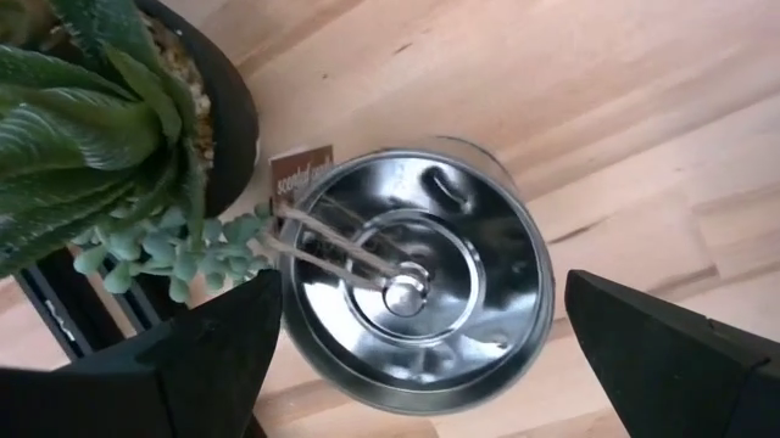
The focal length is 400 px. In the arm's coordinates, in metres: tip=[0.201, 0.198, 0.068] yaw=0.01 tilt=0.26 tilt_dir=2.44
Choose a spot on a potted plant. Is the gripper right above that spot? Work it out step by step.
Potted plant: pixel (128, 114)
Where the gripper would land: (449, 232)
Offset right in the picture ~ -0.072 m
Offset up in the picture ~ 0.049 m
Picture right, in the arm's axes = (cos(yaw), sin(yaw)) = (cos(0.01), sin(0.01)) = (1.000, 0.010)
Picture up, in the arm's axes = (-sin(yaw), cos(yaw)) = (-0.010, 1.000)
Move = offset right * picture right + offset up * picture up = -0.072 * (1.000, 0.010) + 0.049 * (-0.010, 1.000) = (-0.072, 0.048) m
Goal = tip + move = (0.201, 0.198) + (-0.072, 0.048) = (0.129, 0.246) m
Length of the move = sqrt((-0.072)**2 + 0.048**2) = 0.087 m
Lined up (within 0.02 m)? 0.087 >= 0.02, so no
